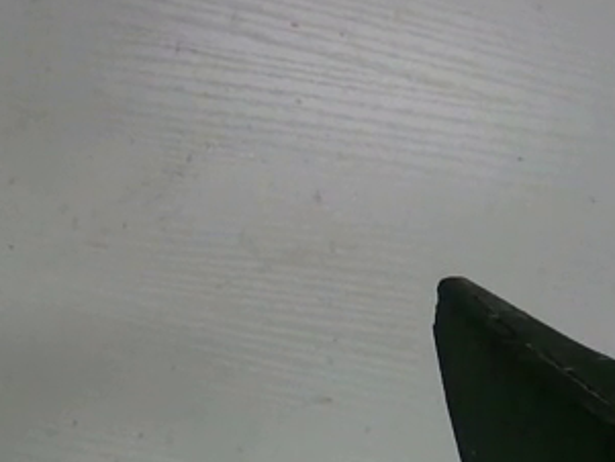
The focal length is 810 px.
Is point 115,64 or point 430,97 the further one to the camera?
point 430,97

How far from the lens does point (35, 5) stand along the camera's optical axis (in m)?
0.283

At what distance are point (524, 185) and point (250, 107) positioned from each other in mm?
111

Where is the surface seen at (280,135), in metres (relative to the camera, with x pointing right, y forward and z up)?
(-0.010, 0.303, 0.036)

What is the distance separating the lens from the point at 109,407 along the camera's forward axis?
0.967ft

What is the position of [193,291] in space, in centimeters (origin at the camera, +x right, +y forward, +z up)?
(-4.3, 29.9, -2.2)

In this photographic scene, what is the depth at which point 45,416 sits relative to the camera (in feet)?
0.953

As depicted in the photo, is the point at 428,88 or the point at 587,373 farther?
the point at 428,88

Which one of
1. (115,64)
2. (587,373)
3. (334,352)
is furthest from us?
(334,352)

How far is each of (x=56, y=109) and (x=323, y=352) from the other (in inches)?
5.30

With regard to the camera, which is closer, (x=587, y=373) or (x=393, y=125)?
(x=587, y=373)

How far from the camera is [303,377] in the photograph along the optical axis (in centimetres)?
30.8

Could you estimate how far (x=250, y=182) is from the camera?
0.301 metres

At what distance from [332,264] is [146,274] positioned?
7.0 cm

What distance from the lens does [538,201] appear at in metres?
0.323

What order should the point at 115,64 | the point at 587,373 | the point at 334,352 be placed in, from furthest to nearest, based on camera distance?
the point at 334,352 → the point at 115,64 → the point at 587,373

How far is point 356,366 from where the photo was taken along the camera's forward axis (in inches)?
12.28

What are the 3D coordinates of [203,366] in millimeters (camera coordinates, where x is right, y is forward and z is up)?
(-39, 301, -50)

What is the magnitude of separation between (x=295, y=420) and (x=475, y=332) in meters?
0.190

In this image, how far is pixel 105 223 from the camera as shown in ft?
0.957

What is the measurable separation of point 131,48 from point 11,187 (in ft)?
0.221

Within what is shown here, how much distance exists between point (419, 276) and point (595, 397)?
22.3 centimetres

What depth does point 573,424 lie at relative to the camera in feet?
0.308
